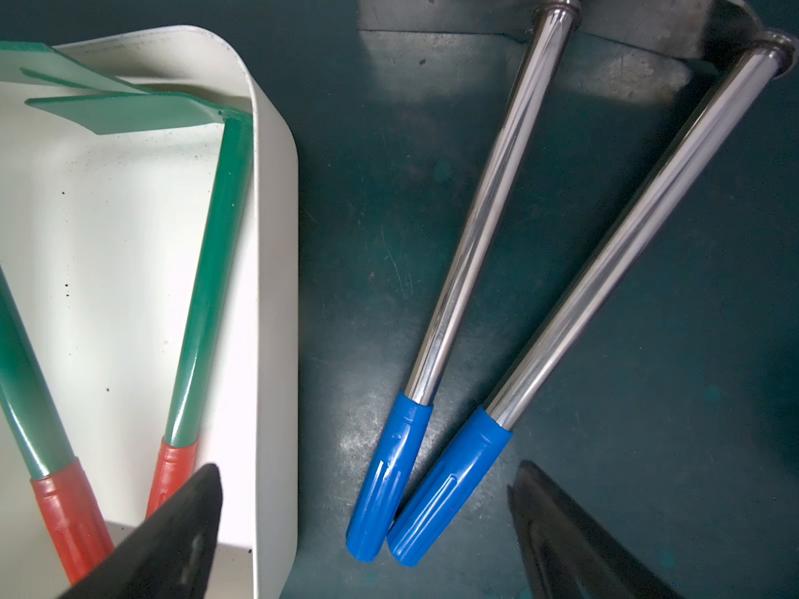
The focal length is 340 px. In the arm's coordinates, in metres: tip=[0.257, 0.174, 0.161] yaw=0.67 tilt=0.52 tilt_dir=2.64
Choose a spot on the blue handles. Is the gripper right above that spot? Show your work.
Blue handles: at (391, 487)
Going straight down, the gripper lands at: (404, 372)
Gap right in the image ≈ -0.007 m
Gap up in the image ≈ -0.071 m
Image right, in the arm's axes = (cos(yaw), sin(yaw)) = (cos(0.67), sin(0.67)) = (0.784, 0.621)
Image up, in the arm's axes = (-sin(yaw), cos(yaw)) = (-0.621, 0.784)
Move = gap right * image right + gap up * image up = -0.007 * (0.784, 0.621) + (-0.071) * (-0.621, 0.784) = (0.039, -0.060) m
New position = tip + move = (0.257, 0.174) + (0.039, -0.060) = (0.296, 0.114) m
Distance to move = sqrt(0.039^2 + (-0.060)^2) = 0.072 m
Lined up (within 0.02 m)? 0.072 >= 0.02, so no
